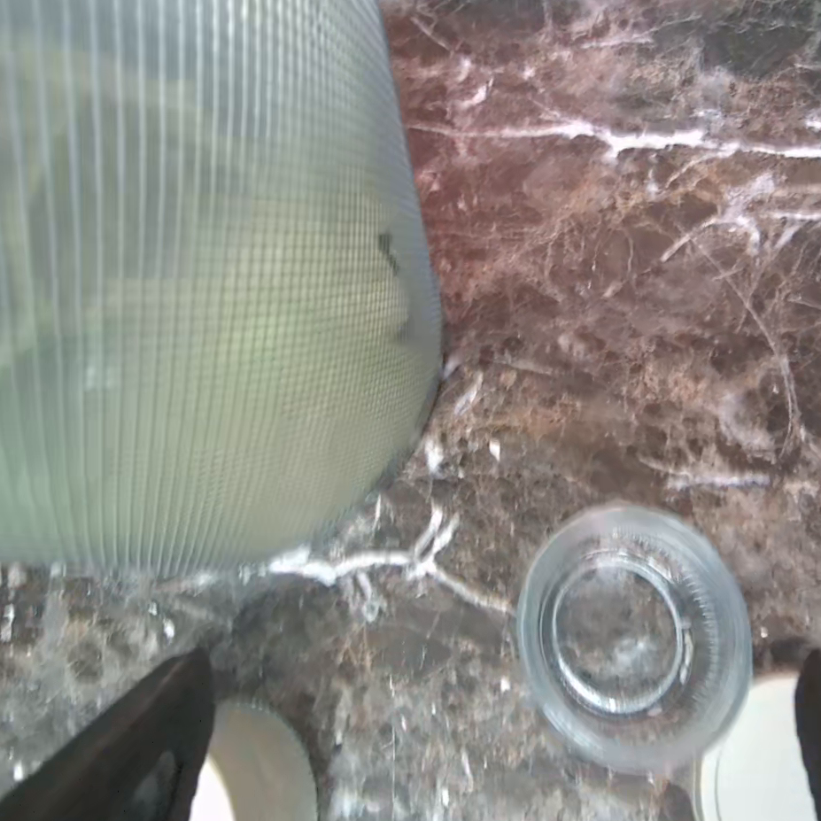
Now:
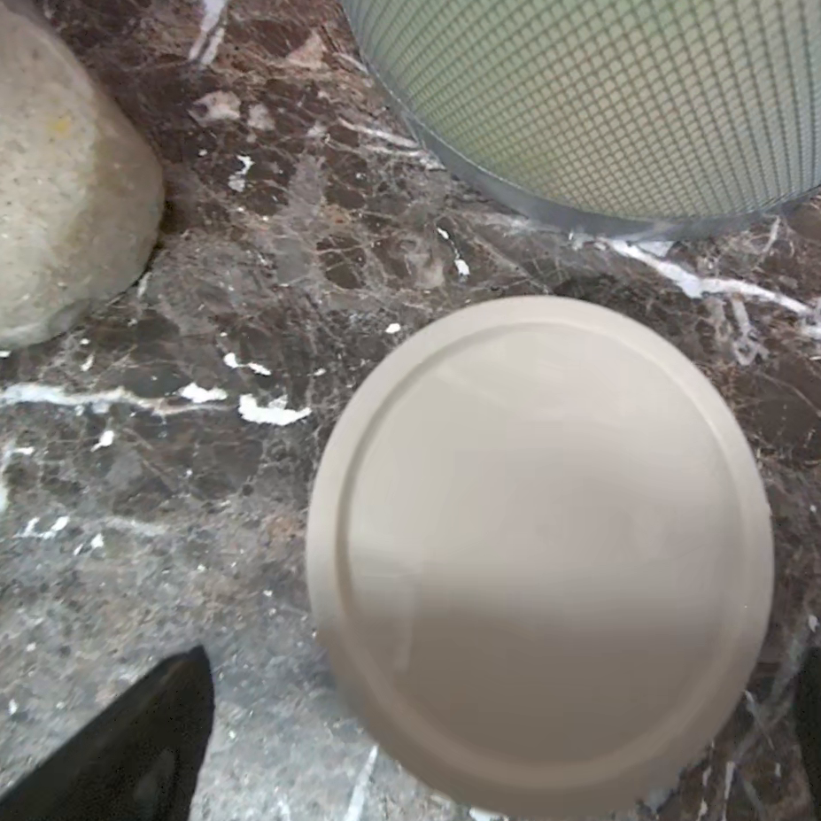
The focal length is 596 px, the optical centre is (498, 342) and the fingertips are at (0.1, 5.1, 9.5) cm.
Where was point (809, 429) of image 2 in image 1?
[422, 651]
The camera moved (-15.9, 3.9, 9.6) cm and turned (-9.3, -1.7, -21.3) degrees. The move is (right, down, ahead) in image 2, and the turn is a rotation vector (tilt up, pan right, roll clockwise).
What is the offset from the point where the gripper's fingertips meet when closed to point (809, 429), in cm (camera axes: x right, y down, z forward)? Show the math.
Same point in image 1: (422, 651)
Lens distortion: small
Corrected for the turn = (422, 651) rotated by (9.3, 1.7, 21.3) degrees = (361, 496)
Disparity in x = 361 - 809 = -448 px
Pixels from centre = 361 - 498 = -137 px
Depth = (focal length * move right - pixels from centre * move ahead) / disparity = (596 * (-15.9) - (-137) * 9.6) / (-448) = (-9476.4 - (-1315.2)) / (-448) = -8161.2 / (-448) = 18.2 cm
Right of the camera ~ 9.5 cm
Down from the camera ~ 2.5 cm
From the fingertips = (right, down, depth) - fingertips = (9.5, 2.5, 18.2) - (0.1, 5.1, 9.5) = (9.4, -2.6, 8.7) cm
If I closed now, would that point be between the fingertips? no
